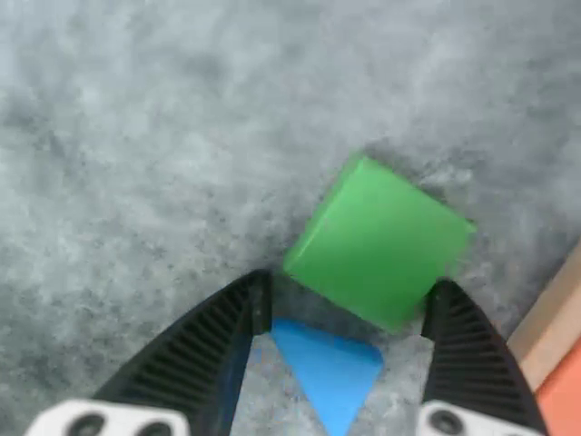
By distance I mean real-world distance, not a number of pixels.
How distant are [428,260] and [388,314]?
19mm

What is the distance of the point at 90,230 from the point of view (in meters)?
0.113

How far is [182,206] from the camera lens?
11.1 centimetres

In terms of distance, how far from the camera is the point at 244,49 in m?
0.098

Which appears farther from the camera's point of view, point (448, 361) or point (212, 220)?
point (212, 220)

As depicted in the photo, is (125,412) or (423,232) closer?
(125,412)

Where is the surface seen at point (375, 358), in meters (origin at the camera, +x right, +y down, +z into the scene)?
(0.022, 0.040, 0.118)

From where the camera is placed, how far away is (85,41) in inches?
3.87

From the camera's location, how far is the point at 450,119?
0.102 meters

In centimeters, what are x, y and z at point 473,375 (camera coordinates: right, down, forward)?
(3.6, 3.2, 8.5)

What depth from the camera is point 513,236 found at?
11.2 cm

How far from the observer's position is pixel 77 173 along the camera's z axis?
10.9 centimetres

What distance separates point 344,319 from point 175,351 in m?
0.051

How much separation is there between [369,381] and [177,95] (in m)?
0.093

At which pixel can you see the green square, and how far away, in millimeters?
(377,241), 104 millimeters

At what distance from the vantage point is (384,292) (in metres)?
0.109

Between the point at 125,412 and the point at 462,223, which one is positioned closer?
the point at 125,412
